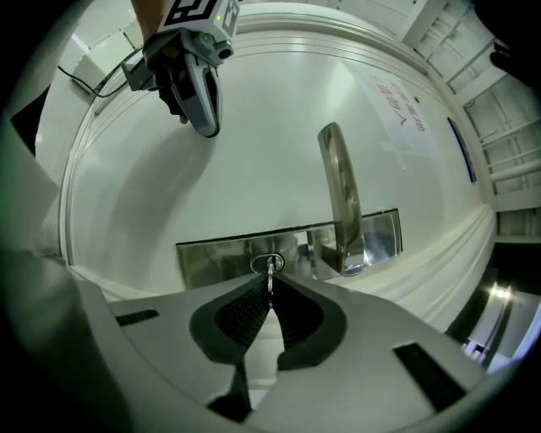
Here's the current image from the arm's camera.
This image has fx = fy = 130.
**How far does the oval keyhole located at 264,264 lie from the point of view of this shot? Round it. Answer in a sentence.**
The oval keyhole located at 264,264 sits 14 centimeters from the camera.

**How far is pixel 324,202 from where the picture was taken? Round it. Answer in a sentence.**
Relative to the camera, pixel 324,202 sits at a depth of 16 centimeters.

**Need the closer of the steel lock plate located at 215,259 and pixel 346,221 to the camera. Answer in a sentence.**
Between pixel 346,221 and the steel lock plate located at 215,259, the nearer to the camera turns out to be pixel 346,221.

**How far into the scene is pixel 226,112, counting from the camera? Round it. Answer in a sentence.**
Pixel 226,112 is at a depth of 17 centimeters.

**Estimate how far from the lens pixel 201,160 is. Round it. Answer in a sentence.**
The distance from the camera to pixel 201,160 is 17 centimeters.

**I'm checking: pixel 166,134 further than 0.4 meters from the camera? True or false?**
False

